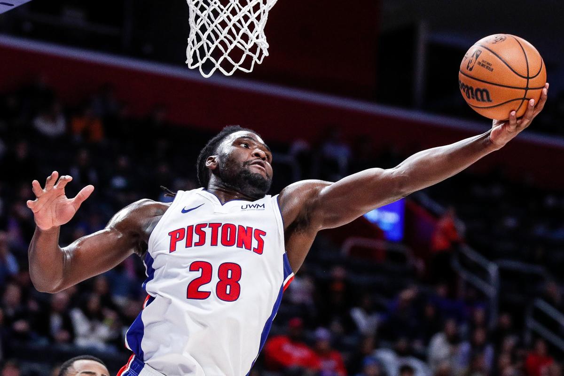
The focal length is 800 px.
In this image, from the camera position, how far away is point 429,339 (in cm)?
1184

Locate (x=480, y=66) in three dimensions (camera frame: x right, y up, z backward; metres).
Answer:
(0.99, 0.61, -3.97)

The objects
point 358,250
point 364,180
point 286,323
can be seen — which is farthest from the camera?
point 358,250

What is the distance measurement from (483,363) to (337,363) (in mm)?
2395

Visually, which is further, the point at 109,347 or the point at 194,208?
the point at 109,347

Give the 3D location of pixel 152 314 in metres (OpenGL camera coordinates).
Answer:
(-0.62, -0.60, -3.81)

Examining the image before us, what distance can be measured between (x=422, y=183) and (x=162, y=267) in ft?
4.34

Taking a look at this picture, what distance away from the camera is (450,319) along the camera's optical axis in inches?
470

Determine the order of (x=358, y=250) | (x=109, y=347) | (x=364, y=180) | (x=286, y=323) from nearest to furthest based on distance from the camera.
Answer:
(x=364, y=180)
(x=109, y=347)
(x=286, y=323)
(x=358, y=250)

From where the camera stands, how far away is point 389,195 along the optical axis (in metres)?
3.92

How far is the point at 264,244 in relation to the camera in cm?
390

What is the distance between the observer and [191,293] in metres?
3.73

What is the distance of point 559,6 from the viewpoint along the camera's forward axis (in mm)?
17906

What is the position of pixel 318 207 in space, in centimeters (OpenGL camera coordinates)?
(19, -10, -411)

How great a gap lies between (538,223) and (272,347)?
29.7 ft

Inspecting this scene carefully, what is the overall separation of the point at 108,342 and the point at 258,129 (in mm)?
9012

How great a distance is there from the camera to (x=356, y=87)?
18.5 metres

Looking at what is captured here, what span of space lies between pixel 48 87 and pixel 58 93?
74 centimetres

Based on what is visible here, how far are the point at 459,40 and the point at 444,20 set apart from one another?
1450 mm

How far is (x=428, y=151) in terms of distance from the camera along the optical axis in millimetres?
3906

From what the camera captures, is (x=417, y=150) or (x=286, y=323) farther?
(x=417, y=150)

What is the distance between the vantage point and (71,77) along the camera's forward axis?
15.3 meters

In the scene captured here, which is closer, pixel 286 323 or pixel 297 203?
pixel 297 203
